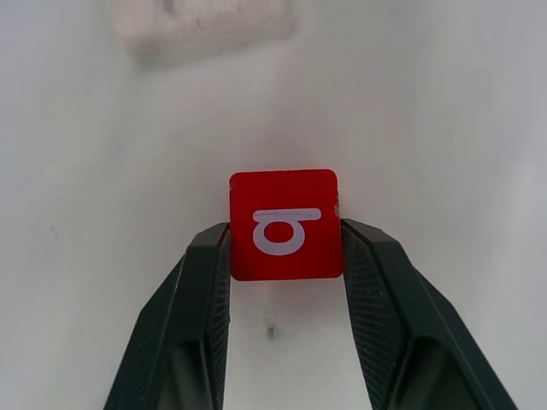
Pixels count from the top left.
Is it point [284, 15] or point [208, 286] that's farther from the camera?
Point [284, 15]
Is point [292, 212] out past 0.05 meters from the camera?
Yes
what is distance of point [235, 40] to the camera
About 0.109 meters
Give me the range from the camera to point [149, 67].
About 0.110 meters
